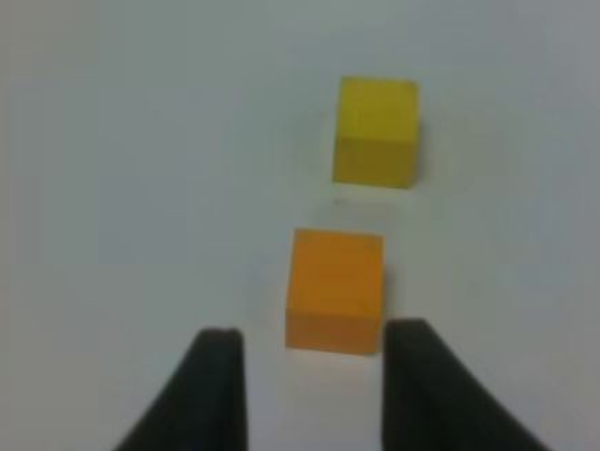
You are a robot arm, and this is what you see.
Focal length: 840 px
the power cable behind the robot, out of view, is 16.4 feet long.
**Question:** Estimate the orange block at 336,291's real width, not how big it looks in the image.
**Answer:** 4.0 cm

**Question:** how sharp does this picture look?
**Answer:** it's fairly soft and blurry, especially around the dark gripper fingers.

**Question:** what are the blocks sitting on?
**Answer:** a plain pale surface

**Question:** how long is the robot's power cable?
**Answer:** the power cable is 16.4 feet long.

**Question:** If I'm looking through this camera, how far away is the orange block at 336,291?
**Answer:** 36.2 cm

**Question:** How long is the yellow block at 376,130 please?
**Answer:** 5.6 cm

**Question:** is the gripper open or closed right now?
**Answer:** it's open

